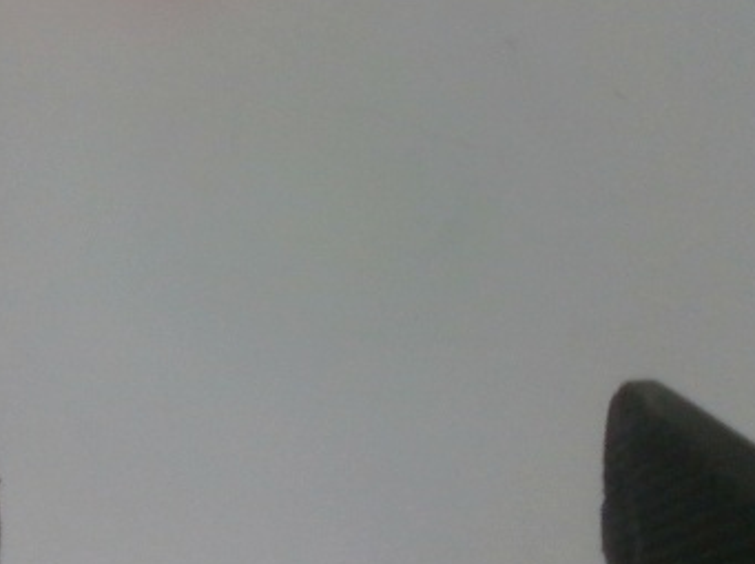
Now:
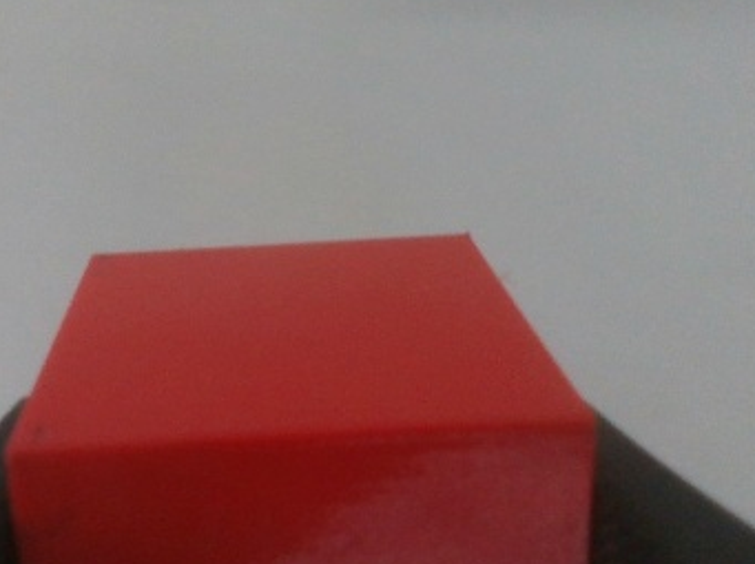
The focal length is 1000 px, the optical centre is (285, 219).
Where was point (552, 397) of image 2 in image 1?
on the gripper
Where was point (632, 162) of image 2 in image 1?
out of view
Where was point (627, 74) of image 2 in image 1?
out of view
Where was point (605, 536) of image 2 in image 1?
on the gripper
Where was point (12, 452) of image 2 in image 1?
on the gripper
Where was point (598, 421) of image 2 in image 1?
on the gripper
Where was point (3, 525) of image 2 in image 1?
on the gripper
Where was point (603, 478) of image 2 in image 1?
on the gripper
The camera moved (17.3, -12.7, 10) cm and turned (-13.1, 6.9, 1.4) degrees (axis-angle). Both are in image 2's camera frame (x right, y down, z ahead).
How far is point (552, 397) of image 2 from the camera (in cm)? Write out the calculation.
In image 1: it moves with the camera, so can't triangulate
Estimated depth ≈ 10.1 cm
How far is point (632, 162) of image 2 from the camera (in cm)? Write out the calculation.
In image 1: out of view, so can't triangulate
Estimated depth ≈ 21.9 cm
